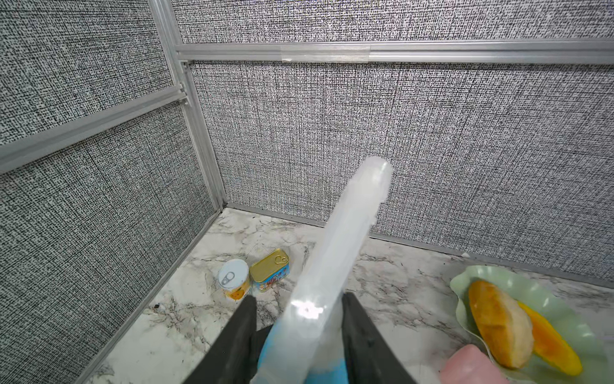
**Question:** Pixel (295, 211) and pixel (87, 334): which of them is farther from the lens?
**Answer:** Pixel (295, 211) is further.

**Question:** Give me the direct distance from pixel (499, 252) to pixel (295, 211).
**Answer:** That's roughly 586 mm.

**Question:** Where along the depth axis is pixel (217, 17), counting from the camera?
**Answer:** 502 mm from the camera.

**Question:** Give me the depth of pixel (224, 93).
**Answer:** About 602 mm from the camera.

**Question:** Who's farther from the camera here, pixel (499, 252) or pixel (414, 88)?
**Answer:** Pixel (499, 252) is more distant.

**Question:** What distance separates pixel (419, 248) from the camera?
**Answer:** That's 627 mm.

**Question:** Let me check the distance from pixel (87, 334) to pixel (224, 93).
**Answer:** Just about 617 mm.

